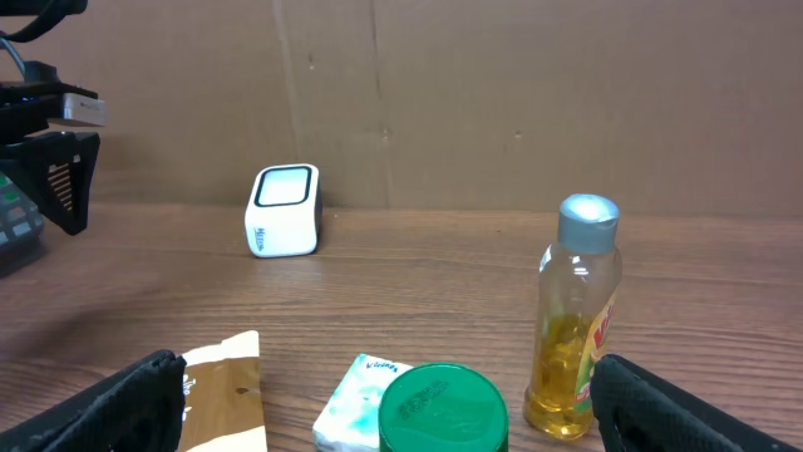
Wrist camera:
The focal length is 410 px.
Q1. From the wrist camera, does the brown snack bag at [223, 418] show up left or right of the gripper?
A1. left

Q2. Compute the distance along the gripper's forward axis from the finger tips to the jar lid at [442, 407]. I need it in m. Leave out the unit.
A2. 0.079

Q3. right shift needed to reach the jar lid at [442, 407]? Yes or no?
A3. yes

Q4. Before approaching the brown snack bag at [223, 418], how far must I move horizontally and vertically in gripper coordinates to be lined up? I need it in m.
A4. left 0.100 and down 0.126

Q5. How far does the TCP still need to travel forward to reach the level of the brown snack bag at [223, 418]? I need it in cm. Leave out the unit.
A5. 9.1

